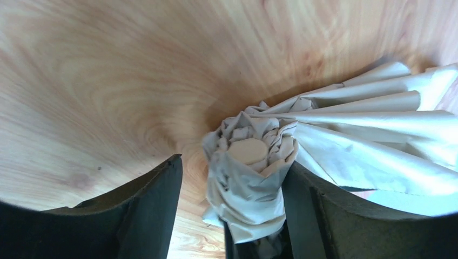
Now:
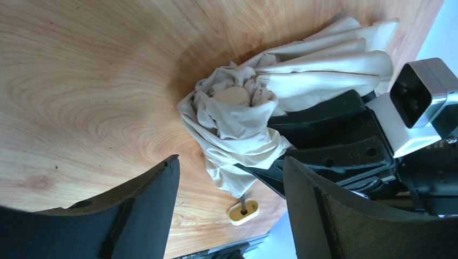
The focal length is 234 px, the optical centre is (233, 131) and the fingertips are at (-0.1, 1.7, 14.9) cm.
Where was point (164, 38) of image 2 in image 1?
[229, 47]
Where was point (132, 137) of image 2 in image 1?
[177, 148]
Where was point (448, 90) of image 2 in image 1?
out of view
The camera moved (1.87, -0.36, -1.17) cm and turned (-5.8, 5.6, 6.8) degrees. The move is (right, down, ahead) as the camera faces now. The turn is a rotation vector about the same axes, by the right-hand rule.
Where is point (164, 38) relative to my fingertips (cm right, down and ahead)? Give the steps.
In image 1: (229, 47)
Lens distortion: small
With the camera's turn undone = (229, 47) rotated by (5.8, -5.6, -6.8) degrees = (193, 21)
Disparity in x = 193 - 164 = 29 px
Pixels from centre = 193 - 233 = -40 px
Depth = (focal length * move right - pixels from centre * move ahead) / disparity = (234 * 1.87 - (-40) * (-1.17)) / 29 = (437.58 - 46.8) / 29 = 390.78 / 29 = 13.5 cm
Right of the camera = (x - centre x) * depth / focal length = (164 - 233) * 13.5 / 234 = -4.0 cm
Down from the camera = (y - centre y) * depth / focal length = (38 - 131) * 13.5 / 234 = -5.4 cm
From the fingertips = (right, down, depth) - fingertips = (-4.0, -5.4, 13.5) - (-0.1, 1.7, 14.9) = (-3.9, -7.1, -1.4) cm
Between the fingers? no
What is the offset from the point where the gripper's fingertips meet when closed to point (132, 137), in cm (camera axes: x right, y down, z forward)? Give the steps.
In image 1: (177, 148)
Lens distortion: small
With the camera's turn undone = (177, 148) rotated by (5.8, -5.6, -6.8) degrees = (154, 133)
Disparity in x = 154 - 132 = 22 px
Pixels from centre = 154 - 233 = -79 px
Depth = (focal length * move right - pixels from centre * move ahead) / disparity = (234 * 1.87 - (-79) * (-1.17)) / 22 = (437.58 - 92.43) / 22 = 345.15 / 22 = 15.7 cm
Right of the camera = (x - centre x) * depth / focal length = (132 - 233) * 15.7 / 234 = -6.8 cm
Down from the camera = (y - centre y) * depth / focal length = (137 - 131) * 15.7 / 234 = 0.4 cm
From the fingertips = (right, down, depth) - fingertips = (-6.8, 0.4, 15.7) - (-0.1, 1.7, 14.9) = (-6.7, -1.3, 0.8) cm
Between the fingers? no
